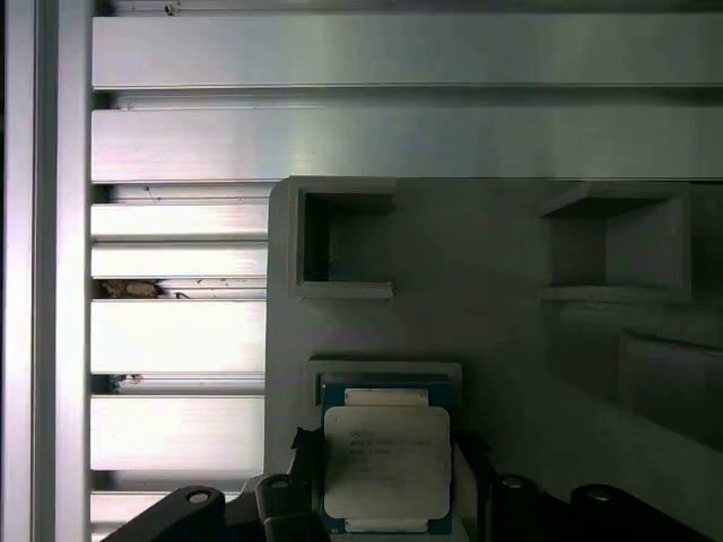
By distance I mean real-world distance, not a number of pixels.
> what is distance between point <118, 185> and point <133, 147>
1.8 centimetres
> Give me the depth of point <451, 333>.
17.7 centimetres
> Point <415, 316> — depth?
17.7 centimetres
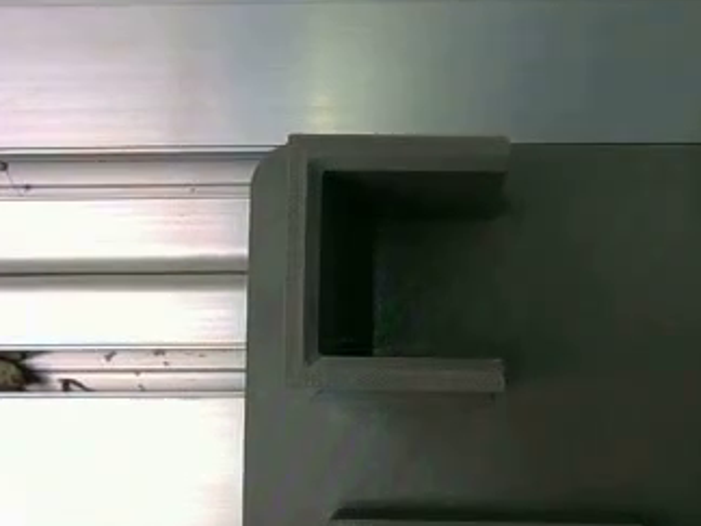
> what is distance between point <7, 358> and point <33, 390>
0.9 centimetres
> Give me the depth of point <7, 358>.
18.3 centimetres
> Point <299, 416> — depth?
16.5 centimetres
